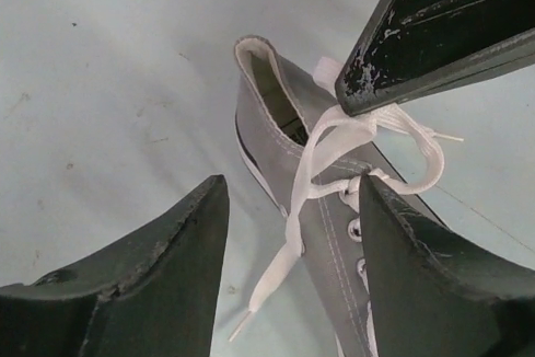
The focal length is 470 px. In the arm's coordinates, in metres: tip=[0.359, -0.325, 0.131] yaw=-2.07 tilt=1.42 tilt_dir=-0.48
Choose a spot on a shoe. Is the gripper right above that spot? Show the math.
Shoe: pixel (293, 101)
Spot straight below the gripper: (305, 247)
Error right in the image ≈ -0.004 m
Error up in the image ≈ 0.074 m
Image right, in the arm's axes = (cos(yaw), sin(yaw)) = (cos(-2.07), sin(-2.07)) = (-0.479, -0.878)
Image up, in the arm's axes = (-sin(yaw), cos(yaw)) = (0.878, -0.479)
Move = error right · image right + error up · image up = -0.004 · (-0.479, -0.878) + 0.074 · (0.878, -0.479) = (0.067, -0.032) m
New position = tip + move = (0.359, -0.325) + (0.067, -0.032) = (0.426, -0.357) m
Length of the move = √(0.067² + (-0.032)²) = 0.074 m
Lined up (within 0.02 m)? 0.074 ≥ 0.02, so no
